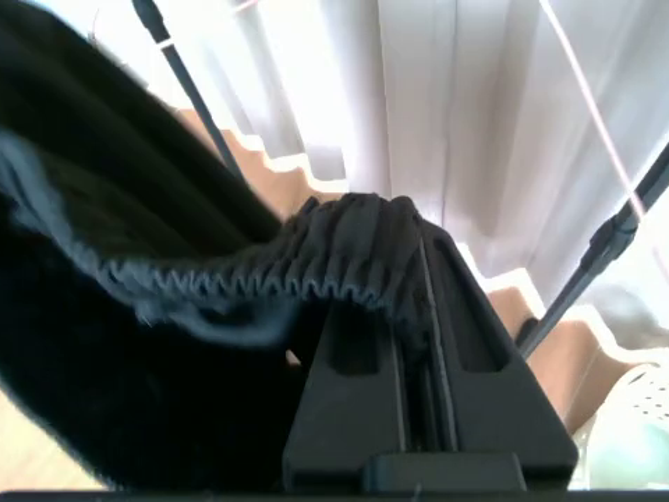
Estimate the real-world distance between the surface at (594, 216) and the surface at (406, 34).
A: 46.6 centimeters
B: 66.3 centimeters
A
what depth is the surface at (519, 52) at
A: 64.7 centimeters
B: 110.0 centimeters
A
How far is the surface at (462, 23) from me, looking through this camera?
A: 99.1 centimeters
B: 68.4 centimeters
B
